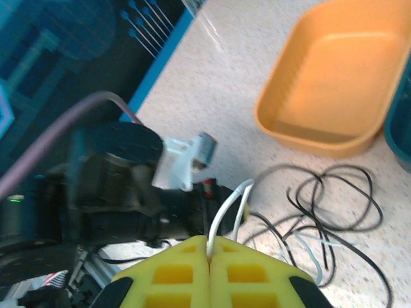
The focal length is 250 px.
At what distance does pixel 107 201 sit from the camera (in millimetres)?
207

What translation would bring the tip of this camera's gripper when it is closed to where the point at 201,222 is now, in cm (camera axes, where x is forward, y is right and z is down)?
(17.2, -0.7, 3.5)

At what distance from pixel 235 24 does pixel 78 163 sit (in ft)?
1.768

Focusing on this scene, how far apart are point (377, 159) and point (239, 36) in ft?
1.289

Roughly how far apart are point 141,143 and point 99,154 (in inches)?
1.39

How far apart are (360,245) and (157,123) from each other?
0.454 m

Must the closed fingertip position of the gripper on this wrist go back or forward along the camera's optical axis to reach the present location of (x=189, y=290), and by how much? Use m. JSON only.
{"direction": "back", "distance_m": 0.035}

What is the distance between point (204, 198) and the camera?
0.268 m

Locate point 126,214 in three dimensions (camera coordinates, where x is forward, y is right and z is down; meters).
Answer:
(0.233, -0.075, 0.054)

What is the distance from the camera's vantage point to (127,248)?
472 mm

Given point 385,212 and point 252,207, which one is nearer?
point 385,212

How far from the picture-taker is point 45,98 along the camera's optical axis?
54.8 centimetres

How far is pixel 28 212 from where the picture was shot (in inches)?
7.73

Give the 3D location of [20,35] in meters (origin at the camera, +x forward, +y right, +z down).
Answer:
(0.488, -0.364, -0.237)

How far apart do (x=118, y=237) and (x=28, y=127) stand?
0.452m

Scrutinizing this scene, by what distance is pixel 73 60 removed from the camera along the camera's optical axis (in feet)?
1.860

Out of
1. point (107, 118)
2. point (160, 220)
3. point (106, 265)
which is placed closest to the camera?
point (160, 220)

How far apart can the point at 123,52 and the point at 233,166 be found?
17.65 inches

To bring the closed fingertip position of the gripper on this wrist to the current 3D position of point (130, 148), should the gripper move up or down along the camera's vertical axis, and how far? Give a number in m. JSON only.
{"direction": "up", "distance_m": 0.041}

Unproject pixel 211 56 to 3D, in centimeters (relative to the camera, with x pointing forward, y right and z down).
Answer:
(58.5, 1.2, -23.4)

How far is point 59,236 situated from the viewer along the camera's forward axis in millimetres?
199

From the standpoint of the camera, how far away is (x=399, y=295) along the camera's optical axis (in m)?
0.259

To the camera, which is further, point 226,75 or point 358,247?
point 226,75

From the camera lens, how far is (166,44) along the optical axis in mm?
734

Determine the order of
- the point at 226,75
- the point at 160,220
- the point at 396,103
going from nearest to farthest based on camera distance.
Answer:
the point at 160,220
the point at 396,103
the point at 226,75

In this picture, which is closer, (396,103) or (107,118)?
(396,103)

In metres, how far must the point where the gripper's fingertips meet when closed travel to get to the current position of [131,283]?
0.038
